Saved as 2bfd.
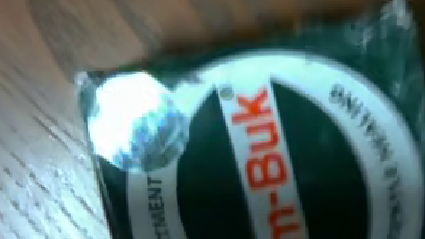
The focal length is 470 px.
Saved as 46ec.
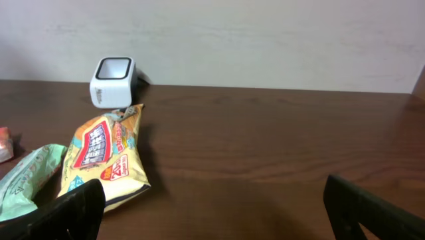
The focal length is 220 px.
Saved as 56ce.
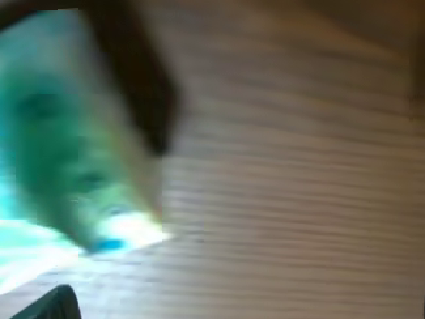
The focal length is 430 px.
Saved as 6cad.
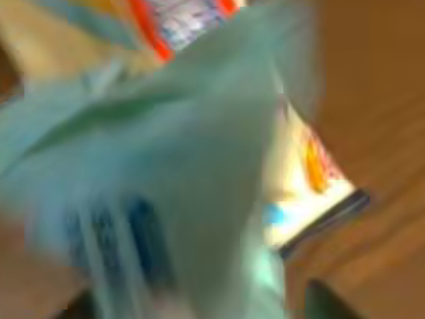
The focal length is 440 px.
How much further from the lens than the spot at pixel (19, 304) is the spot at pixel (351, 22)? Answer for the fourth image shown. The spot at pixel (351, 22) is farther by 3.5 inches.
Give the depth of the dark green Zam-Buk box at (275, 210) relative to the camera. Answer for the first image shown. Depth: 3.4 inches.
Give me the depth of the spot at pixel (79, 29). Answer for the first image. Its depth is about 4.5 inches.
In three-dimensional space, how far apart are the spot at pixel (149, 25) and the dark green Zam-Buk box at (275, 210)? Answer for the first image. My estimate is 2.1 inches.
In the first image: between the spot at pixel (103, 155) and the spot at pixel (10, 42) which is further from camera The more distant is the spot at pixel (10, 42).
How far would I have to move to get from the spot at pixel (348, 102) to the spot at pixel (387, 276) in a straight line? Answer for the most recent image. roughly 4.8 inches
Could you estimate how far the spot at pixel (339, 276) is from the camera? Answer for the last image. 11.2 inches or so.
